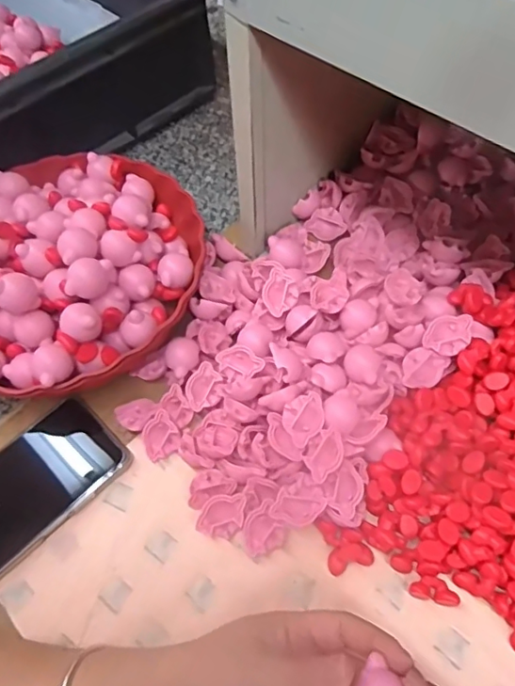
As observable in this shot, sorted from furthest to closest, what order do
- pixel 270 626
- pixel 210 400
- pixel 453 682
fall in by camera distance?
pixel 210 400
pixel 453 682
pixel 270 626

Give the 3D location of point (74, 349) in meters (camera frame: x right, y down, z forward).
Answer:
(-0.130, 0.005, 0.388)

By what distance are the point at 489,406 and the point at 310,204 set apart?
230 mm

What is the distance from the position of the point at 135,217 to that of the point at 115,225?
1.9 centimetres

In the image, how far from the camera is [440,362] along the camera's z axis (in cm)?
38.9

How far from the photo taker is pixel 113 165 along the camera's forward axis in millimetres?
487

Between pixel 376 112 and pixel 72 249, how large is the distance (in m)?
0.291

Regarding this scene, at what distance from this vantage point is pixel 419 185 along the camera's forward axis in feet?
1.608

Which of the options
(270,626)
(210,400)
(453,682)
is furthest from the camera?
(210,400)

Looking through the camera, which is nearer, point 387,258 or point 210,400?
point 210,400

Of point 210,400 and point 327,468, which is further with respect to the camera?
point 210,400

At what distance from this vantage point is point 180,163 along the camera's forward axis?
578 mm

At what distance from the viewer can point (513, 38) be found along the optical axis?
21.4 cm

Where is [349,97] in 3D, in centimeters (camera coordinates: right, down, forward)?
(7.5, -20.0, 44.6)

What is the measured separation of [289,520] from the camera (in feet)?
1.190

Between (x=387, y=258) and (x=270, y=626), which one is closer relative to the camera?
(x=270, y=626)

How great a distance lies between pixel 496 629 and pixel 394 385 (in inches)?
6.65

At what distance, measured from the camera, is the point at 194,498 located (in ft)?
1.262

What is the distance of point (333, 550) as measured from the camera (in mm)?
365

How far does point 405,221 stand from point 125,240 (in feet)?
0.787

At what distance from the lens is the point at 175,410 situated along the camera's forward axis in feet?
1.358

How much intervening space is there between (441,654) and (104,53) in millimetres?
540

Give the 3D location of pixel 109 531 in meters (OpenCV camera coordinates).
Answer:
(-0.104, 0.133, 0.384)
